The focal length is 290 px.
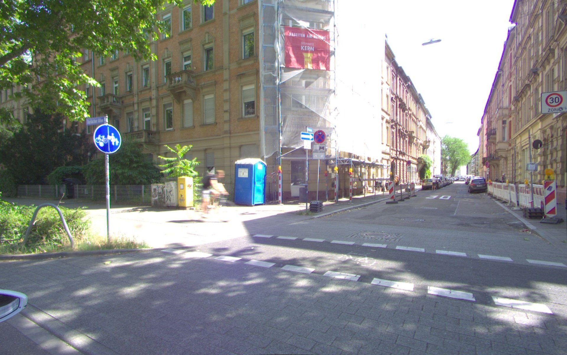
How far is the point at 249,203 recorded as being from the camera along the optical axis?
14.1 m

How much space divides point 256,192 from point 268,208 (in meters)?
1.12

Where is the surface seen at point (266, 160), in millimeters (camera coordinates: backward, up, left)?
(-17687, 1322, 1044)

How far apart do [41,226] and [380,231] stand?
8252mm

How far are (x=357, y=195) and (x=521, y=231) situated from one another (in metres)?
14.1

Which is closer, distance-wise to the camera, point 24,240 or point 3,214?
point 24,240

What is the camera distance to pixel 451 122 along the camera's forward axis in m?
36.2

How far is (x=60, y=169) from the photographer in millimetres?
20743

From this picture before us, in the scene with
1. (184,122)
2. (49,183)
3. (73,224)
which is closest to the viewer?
(73,224)

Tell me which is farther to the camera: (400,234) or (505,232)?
(505,232)

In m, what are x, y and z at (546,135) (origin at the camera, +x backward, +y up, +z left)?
(-17.93, 2.83, -16.24)

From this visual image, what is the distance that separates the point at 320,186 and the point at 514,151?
2436 centimetres

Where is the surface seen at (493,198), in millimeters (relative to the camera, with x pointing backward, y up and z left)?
(-20441, -1085, -14743)

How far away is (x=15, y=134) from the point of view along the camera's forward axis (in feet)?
70.8

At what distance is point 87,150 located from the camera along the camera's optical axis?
25.1 metres

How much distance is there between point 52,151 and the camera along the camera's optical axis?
74.7ft

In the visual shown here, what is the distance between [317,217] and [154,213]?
648 centimetres

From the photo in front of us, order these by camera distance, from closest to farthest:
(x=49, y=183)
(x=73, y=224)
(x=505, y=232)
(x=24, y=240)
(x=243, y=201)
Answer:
1. (x=24, y=240)
2. (x=73, y=224)
3. (x=505, y=232)
4. (x=243, y=201)
5. (x=49, y=183)

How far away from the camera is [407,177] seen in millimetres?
45520

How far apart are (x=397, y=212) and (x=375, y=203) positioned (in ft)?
18.6

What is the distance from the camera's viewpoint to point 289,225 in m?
9.13

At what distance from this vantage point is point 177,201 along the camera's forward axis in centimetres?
1245

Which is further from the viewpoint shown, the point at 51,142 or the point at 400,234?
the point at 51,142
